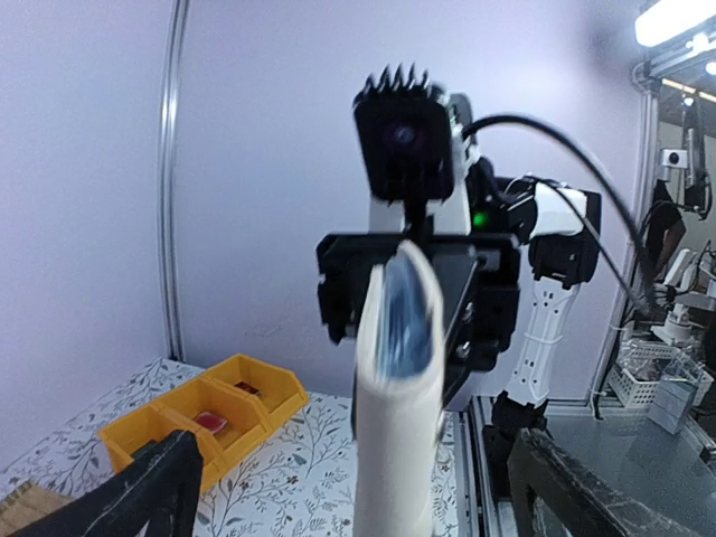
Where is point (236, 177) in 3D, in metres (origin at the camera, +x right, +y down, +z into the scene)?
(-0.252, -0.184, 0.776)

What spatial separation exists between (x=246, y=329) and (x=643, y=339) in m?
1.29

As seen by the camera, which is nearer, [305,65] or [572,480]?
[572,480]

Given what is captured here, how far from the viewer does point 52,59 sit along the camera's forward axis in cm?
43.1

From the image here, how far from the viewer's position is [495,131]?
2.161 ft

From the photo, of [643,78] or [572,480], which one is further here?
[643,78]

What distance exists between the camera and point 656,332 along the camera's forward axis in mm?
1055

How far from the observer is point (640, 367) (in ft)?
2.46

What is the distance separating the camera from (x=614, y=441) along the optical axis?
1.942ft

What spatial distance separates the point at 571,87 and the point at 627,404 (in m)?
0.71

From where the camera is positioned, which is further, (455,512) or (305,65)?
(305,65)

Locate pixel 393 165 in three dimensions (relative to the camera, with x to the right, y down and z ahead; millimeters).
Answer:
(15, -38, 146)

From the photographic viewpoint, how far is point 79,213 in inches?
22.52

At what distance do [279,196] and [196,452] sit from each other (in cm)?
71.0

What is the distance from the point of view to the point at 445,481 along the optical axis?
1.751 feet

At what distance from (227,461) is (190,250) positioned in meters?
0.51

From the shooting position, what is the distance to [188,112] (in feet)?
2.50

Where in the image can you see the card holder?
(399,382)
